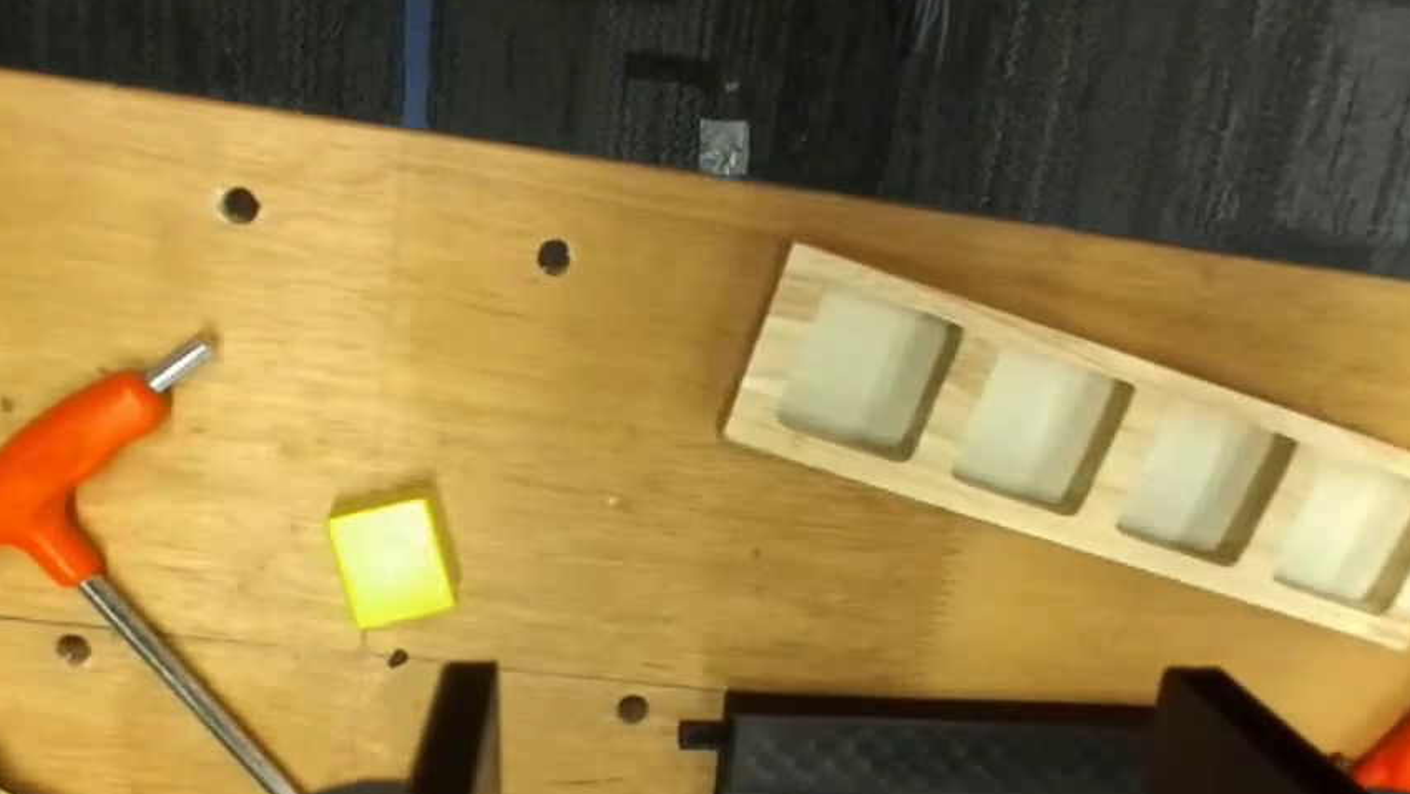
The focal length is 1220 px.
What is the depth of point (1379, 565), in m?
0.356
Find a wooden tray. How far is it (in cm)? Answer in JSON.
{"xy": [1070, 517], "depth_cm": 33.3}
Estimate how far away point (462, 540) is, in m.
0.337
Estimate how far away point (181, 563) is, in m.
0.335
